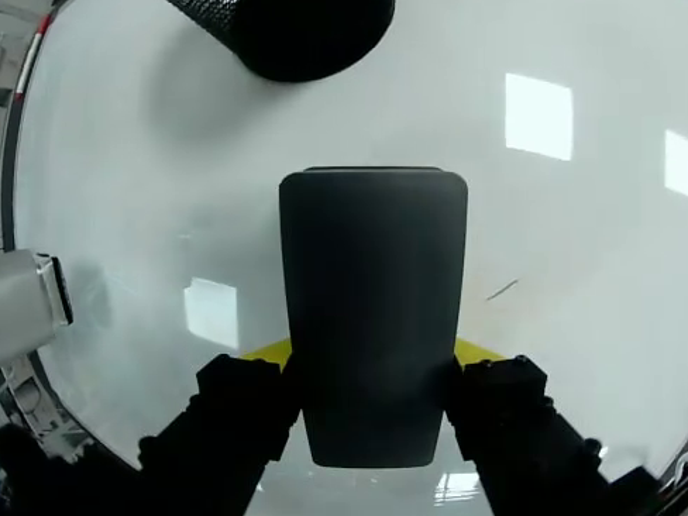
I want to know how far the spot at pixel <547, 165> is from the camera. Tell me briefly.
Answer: Somewhere near 10.2cm.
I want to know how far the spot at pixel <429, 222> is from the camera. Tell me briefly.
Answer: Somewhere near 7.6cm.
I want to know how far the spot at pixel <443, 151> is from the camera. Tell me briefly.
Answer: Somewhere near 11.1cm.
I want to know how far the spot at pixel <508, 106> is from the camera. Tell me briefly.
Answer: Somewhere near 10.1cm.
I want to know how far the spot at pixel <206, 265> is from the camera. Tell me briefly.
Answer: Somewhere near 14.2cm.
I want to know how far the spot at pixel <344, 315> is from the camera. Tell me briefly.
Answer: Somewhere near 8.5cm.
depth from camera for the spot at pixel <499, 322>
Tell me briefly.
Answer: Approximately 12.0cm.
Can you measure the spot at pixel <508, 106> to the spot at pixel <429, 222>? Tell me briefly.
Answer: Somewhere around 7.6cm.
